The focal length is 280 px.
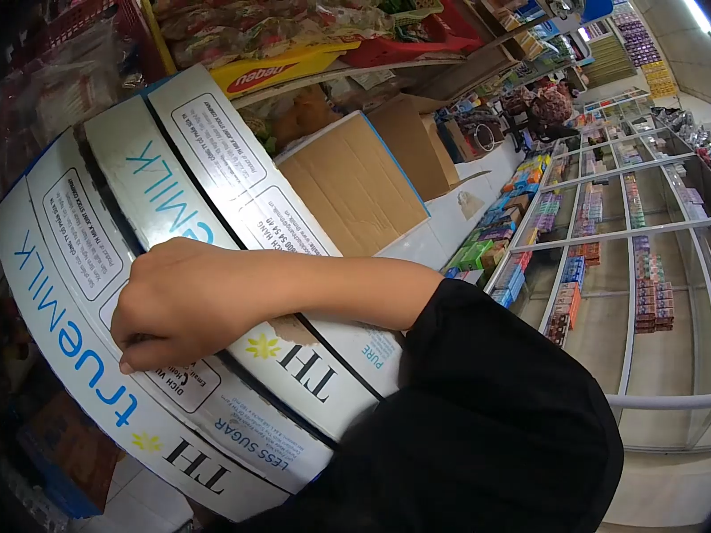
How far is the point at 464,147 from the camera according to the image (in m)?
0.957

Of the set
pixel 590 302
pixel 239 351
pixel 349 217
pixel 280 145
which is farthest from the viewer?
pixel 590 302

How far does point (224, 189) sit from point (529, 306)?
170.1 centimetres

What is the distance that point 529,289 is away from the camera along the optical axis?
152.4 cm

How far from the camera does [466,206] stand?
1928 mm

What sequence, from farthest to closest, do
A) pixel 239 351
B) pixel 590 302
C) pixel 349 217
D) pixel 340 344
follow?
1. pixel 590 302
2. pixel 349 217
3. pixel 340 344
4. pixel 239 351

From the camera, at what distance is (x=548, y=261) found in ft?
5.507

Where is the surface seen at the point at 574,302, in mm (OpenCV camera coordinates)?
(881, 146, 846)

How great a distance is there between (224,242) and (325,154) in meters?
0.415

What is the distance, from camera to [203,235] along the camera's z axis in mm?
190

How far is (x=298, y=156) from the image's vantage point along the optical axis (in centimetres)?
55.4

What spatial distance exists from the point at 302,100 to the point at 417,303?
0.691 m

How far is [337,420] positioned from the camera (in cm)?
23.0

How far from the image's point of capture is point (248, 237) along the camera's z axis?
8.21 inches

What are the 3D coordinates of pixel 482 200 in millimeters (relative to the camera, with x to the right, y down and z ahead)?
(1016, -536, 2005)

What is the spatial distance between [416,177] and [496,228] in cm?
119.2

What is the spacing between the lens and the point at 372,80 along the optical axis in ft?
2.633

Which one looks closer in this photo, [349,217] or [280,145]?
[349,217]

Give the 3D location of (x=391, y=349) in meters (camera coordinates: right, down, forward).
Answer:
(0.037, 0.087, 0.275)

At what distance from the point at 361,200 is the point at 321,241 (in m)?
0.352

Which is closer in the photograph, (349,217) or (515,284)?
(349,217)

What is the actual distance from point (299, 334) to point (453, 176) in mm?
990

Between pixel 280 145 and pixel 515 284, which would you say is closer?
pixel 280 145
